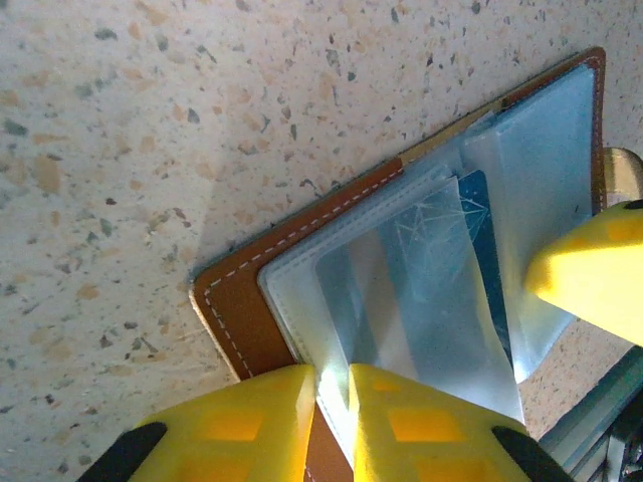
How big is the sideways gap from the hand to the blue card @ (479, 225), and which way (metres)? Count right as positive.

0.042

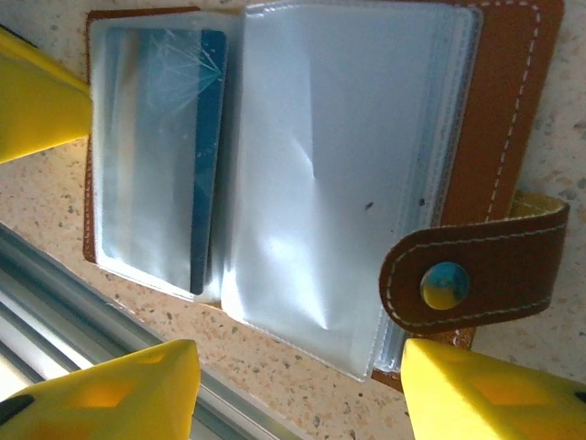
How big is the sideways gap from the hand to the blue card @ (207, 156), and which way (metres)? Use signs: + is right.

-0.029

